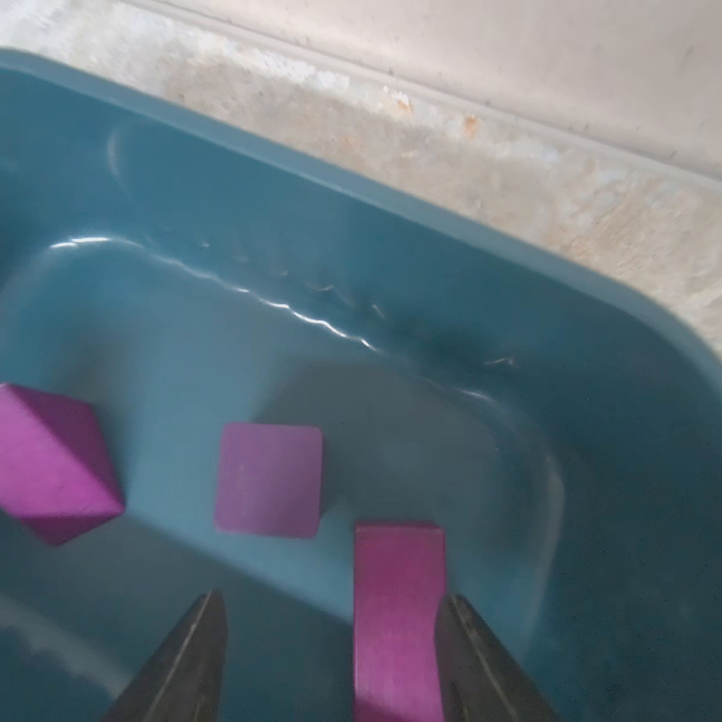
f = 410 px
From the camera's view, if the gripper moved a little leftward, would the space between it and the purple brick at pixel (19, 440) get smaller or larger? smaller
If a reach ended at the purple bar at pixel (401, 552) instead of the purple brick at pixel (19, 440), which way must the arm go to fix it, right or left? left
